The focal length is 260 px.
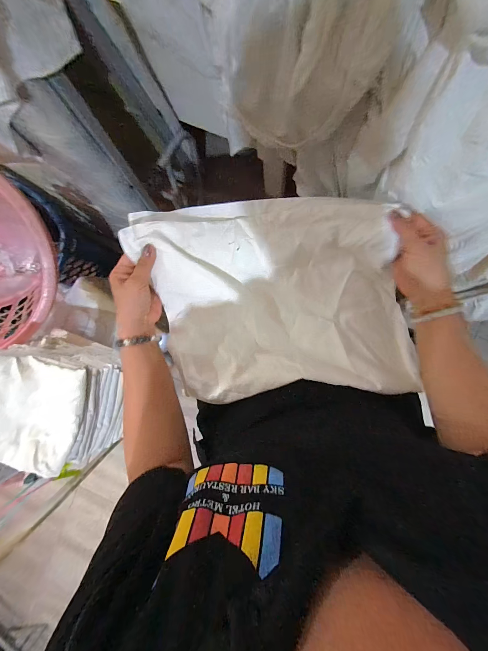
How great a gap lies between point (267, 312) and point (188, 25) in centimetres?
42.3

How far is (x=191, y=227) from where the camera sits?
39.8cm

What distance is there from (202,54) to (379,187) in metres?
0.361

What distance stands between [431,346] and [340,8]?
0.402m

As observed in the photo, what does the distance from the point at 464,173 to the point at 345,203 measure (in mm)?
148

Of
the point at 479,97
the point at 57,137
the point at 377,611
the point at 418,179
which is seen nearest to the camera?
the point at 377,611

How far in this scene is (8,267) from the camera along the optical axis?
0.784m

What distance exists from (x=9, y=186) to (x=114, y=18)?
1.113 ft

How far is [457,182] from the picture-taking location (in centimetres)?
36.3

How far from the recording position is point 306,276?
18.07 inches

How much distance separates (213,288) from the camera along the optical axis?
42.4 centimetres

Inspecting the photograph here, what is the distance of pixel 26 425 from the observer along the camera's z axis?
50.1 centimetres

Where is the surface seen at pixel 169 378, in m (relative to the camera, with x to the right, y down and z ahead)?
(-0.115, 0.082, 0.409)

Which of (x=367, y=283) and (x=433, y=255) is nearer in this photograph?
(x=433, y=255)

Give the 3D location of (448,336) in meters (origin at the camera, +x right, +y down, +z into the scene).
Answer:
(0.275, 0.015, 0.356)

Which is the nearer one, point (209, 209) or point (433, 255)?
point (433, 255)

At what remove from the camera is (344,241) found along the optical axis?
0.431 meters

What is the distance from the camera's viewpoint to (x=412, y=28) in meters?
0.297

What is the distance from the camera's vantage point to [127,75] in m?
0.530

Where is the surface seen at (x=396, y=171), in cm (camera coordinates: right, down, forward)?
(24.0, -24.2, 41.5)

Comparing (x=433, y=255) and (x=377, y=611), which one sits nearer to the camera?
(x=377, y=611)

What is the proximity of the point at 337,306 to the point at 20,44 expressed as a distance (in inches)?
22.22

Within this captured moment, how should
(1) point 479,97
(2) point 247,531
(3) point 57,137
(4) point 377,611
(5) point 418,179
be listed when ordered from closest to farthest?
1. (4) point 377,611
2. (2) point 247,531
3. (1) point 479,97
4. (5) point 418,179
5. (3) point 57,137
